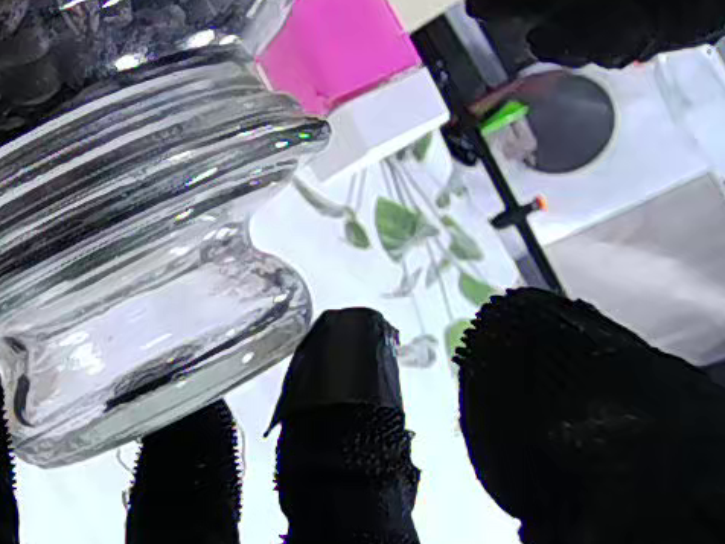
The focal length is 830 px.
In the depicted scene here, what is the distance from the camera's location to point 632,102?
320.4 cm

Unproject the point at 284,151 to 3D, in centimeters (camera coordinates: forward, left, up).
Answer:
(12.7, 1.2, 1.8)

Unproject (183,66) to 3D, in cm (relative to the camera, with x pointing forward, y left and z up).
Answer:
(12.1, 2.6, 3.0)

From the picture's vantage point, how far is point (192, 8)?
0.399ft

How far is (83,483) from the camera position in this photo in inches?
19.54

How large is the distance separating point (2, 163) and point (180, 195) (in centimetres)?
2.5

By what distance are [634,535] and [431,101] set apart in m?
0.415

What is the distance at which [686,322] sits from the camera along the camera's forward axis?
3368 mm

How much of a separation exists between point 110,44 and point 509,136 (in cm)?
330.4

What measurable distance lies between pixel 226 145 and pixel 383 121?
0.339 m

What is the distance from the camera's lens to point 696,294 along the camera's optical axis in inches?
131.29

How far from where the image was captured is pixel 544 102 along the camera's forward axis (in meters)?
3.276

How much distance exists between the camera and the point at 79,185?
0.111 meters

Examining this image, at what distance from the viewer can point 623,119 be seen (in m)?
3.231

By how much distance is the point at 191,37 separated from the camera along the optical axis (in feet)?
0.400

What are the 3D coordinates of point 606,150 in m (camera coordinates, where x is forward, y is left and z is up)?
(3.275, -0.809, 0.420)
